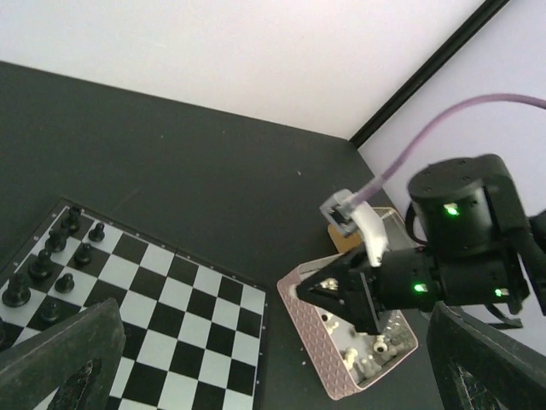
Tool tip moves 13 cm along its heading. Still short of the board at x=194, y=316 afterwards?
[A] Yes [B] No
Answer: [A]
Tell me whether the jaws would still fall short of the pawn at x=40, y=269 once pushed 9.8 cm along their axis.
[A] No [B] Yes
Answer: [B]
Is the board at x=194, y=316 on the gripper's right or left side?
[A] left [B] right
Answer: [A]
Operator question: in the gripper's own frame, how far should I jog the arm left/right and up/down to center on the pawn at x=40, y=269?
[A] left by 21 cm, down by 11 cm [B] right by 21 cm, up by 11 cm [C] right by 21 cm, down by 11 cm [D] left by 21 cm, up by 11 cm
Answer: [A]
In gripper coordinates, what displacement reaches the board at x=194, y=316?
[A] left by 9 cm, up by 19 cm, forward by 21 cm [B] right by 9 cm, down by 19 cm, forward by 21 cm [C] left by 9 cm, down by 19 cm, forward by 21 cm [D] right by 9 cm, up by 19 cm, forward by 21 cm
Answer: [C]
